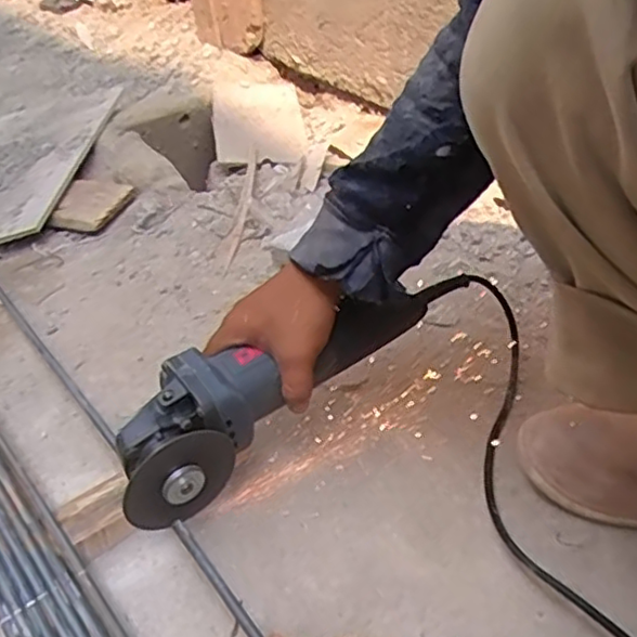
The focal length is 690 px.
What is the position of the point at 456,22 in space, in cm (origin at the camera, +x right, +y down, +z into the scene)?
(8.7, -18.8, 43.4)

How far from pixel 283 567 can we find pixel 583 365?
0.249 metres

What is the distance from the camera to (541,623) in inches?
18.00

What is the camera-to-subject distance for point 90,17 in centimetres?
150.9

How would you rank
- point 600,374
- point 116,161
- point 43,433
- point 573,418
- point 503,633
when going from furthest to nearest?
1. point 116,161
2. point 43,433
3. point 573,418
4. point 503,633
5. point 600,374

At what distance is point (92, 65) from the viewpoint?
50.35 inches

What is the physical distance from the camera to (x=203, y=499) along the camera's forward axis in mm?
482

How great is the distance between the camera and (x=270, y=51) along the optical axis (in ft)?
3.512

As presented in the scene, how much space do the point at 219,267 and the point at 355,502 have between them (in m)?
0.339

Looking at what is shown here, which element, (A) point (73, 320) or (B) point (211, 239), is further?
(B) point (211, 239)

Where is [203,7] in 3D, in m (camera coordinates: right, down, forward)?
(-0.194, -0.524, 1.140)

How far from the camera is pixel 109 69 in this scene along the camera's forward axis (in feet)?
4.049

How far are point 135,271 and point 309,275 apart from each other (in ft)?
1.119

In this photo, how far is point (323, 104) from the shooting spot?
1.089 m

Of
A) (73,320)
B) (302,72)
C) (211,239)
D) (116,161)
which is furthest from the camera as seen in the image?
(302,72)

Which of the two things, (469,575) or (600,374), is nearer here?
(600,374)

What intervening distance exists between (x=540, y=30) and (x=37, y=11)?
1.684 m

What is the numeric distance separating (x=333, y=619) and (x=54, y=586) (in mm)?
181

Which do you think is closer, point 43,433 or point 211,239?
point 43,433

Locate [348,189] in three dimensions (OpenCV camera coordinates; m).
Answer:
(0.021, -0.090, 0.478)

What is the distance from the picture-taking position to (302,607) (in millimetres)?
471

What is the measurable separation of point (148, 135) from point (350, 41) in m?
0.321

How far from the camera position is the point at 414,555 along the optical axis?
1.629ft
